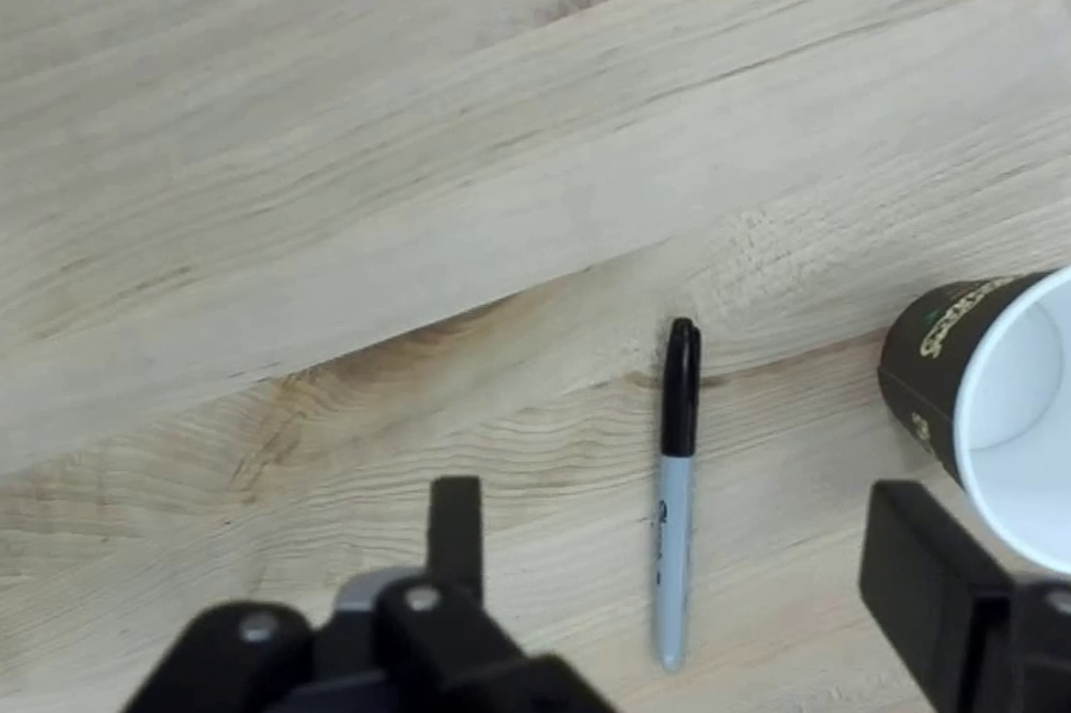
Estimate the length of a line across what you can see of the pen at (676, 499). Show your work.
Real size ≈ 13.9 cm
Edges: (670, 671), (683, 319)
Size in the image = √((683 - 670)² + (671 - 319)²) = 352 px
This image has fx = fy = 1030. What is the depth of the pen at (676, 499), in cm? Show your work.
Depth = focal length · real size / size in the image = 1030 · 13.9 / 352 = 40.7 cm
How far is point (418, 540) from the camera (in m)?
0.402
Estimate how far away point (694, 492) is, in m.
0.394
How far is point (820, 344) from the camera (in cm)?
37.9
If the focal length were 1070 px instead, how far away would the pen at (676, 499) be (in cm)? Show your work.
Depth = focal length · real size / size in the image = 1070 · 13.9 / 352 = 42.3 cm
